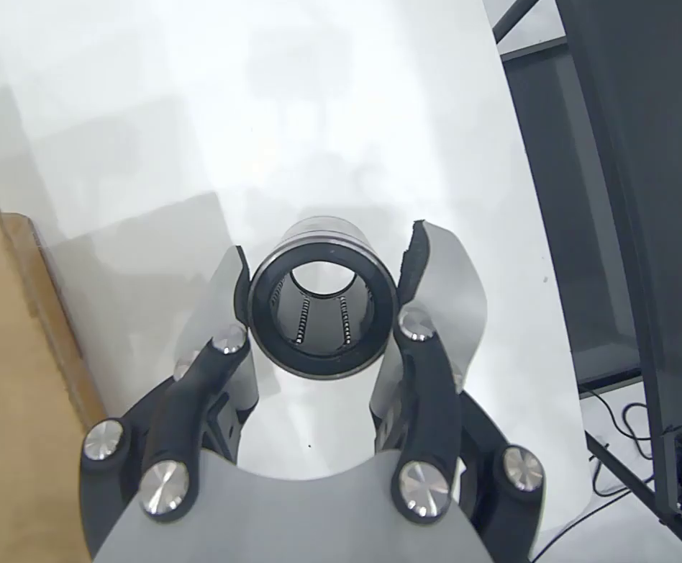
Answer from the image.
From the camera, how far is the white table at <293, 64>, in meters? approximately 0.209 m
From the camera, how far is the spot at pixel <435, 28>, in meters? approximately 0.210 m
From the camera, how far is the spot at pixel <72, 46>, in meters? approximately 0.196 m
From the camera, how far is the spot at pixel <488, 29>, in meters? approximately 0.212 m
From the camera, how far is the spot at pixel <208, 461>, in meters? approximately 0.066 m
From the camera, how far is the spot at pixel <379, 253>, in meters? approximately 0.240 m
